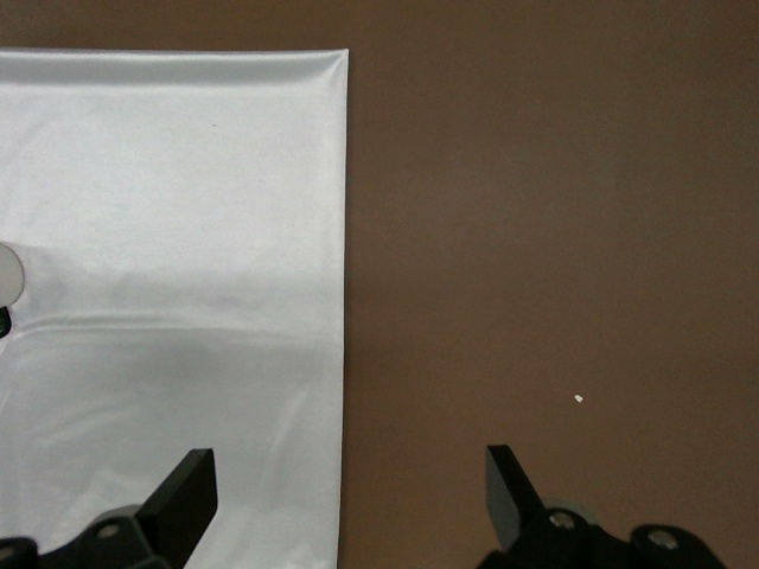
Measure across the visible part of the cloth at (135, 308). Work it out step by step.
True span ≈ 41.3 cm
Edges: (11, 308), (342, 310)
Span in pixels = √((342 − 11)² + (310 − 308)²) = 331 px
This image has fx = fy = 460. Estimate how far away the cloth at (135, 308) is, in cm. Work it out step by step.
Depth = focal length × true span / span in pixels = 460 × 41.3 / 331 = 57.4 cm
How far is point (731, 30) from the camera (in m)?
0.517
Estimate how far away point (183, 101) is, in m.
0.537
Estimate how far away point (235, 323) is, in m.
0.564
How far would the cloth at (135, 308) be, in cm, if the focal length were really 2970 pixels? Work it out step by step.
Depth = focal length × true span / span in pixels = 2970 × 41.3 / 331 = 370.6 cm
